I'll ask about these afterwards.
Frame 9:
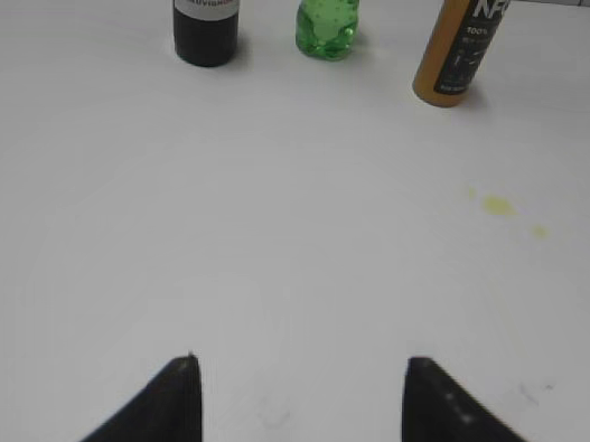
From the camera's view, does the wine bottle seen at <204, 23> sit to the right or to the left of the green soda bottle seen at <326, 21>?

Left.

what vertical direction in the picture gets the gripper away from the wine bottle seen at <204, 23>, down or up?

Down.

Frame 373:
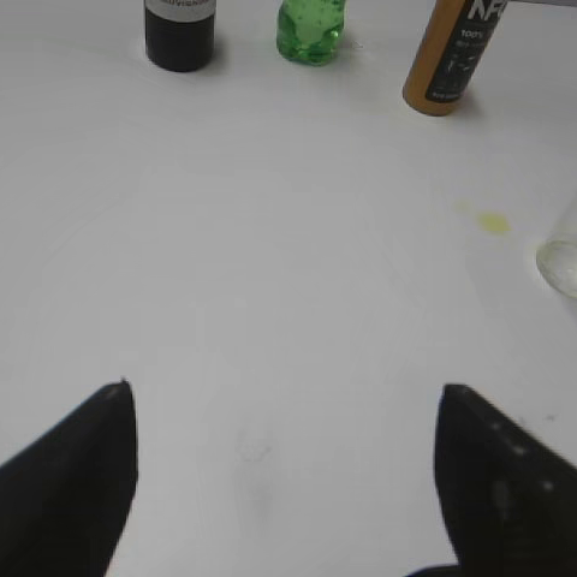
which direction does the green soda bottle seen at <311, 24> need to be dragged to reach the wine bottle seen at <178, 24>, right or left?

Left.

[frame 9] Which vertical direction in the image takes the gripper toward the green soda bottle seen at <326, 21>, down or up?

Up.

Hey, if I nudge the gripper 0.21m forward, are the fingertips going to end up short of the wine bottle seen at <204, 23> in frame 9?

Yes.

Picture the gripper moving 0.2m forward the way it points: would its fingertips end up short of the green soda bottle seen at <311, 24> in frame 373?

Yes.

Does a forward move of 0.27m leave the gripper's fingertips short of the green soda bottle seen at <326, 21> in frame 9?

Yes.

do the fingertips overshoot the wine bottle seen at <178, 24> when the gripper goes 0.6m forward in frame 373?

Yes.

